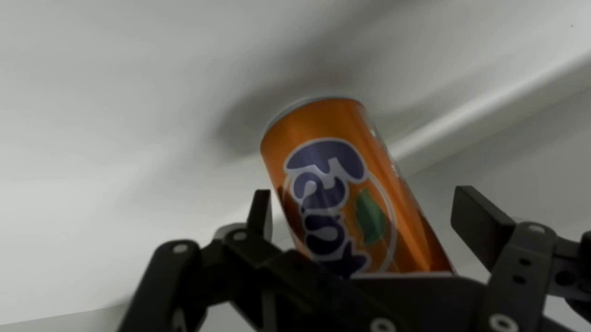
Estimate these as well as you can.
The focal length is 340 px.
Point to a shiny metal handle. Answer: shiny metal handle not found
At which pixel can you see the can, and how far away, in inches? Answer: <329, 193>, 5.4 inches
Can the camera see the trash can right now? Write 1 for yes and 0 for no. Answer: 0
